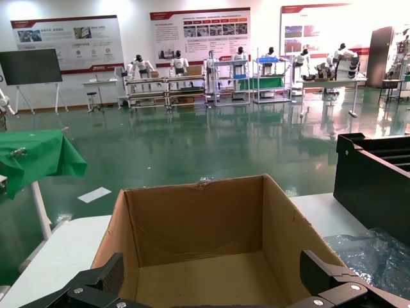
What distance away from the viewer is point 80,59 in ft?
21.609

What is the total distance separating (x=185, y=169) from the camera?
300.9cm

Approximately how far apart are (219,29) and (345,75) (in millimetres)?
3931

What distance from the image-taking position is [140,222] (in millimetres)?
432

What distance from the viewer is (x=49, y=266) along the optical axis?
47.2 centimetres

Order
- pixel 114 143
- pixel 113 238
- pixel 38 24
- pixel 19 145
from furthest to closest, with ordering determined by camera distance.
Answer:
pixel 38 24, pixel 114 143, pixel 19 145, pixel 113 238

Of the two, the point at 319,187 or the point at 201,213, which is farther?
the point at 319,187

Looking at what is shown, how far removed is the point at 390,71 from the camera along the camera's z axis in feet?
19.439

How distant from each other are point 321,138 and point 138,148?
9.029 feet

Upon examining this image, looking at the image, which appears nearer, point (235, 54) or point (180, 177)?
point (180, 177)

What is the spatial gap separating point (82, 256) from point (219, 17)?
24.540 ft

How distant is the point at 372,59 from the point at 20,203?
27.106 ft

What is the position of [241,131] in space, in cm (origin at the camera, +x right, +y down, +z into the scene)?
(67.0, -37.4, 438.5)

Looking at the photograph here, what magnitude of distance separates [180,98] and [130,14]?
2542mm

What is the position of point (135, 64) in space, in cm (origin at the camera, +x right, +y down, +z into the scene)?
(-177.1, -229.8, 648.5)

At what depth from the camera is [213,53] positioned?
709.0 cm

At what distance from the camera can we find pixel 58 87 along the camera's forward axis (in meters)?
6.583

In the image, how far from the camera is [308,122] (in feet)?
15.358

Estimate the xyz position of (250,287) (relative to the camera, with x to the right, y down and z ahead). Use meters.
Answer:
(0.076, 0.218, 0.405)

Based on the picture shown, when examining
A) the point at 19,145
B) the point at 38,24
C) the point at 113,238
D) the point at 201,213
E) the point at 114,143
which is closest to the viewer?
the point at 113,238

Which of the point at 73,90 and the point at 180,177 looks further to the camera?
the point at 73,90

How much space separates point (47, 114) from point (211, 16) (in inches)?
199.08

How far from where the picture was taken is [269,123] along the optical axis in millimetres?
4800
